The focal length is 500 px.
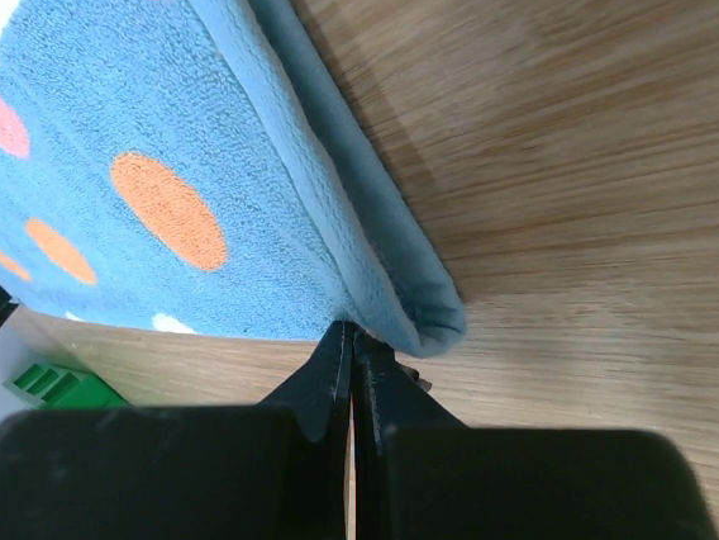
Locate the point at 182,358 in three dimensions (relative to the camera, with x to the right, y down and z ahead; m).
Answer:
(-0.106, 0.053, 0.299)

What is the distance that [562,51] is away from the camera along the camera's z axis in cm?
6.8

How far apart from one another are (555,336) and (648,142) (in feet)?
0.17

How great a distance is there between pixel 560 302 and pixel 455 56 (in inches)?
2.11

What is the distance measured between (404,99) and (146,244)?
0.430 feet

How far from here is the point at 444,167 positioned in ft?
0.31

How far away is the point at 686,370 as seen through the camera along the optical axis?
3.75 inches

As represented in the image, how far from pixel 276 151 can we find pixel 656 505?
0.308 feet

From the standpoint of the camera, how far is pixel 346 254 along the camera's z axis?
0.370 feet

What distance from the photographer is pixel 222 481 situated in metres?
0.03

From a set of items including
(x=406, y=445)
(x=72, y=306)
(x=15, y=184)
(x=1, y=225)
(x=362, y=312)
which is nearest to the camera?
(x=406, y=445)

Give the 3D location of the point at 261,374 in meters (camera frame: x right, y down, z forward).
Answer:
(-0.047, 0.050, 0.239)

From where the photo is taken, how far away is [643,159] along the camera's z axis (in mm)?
72

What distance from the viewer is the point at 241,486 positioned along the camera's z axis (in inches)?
1.23

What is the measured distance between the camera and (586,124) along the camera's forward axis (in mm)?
73

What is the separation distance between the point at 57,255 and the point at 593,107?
27.4 cm

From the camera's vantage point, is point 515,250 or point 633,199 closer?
point 633,199

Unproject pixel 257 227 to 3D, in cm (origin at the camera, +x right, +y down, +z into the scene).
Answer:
(-2.7, -1.1, 13.2)

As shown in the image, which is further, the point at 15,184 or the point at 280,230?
the point at 15,184

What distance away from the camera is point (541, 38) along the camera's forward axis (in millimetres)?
68

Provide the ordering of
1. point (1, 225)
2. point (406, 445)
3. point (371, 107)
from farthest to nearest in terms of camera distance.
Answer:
1. point (1, 225)
2. point (371, 107)
3. point (406, 445)

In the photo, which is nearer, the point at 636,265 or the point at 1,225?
the point at 636,265

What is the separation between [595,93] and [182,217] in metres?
0.12
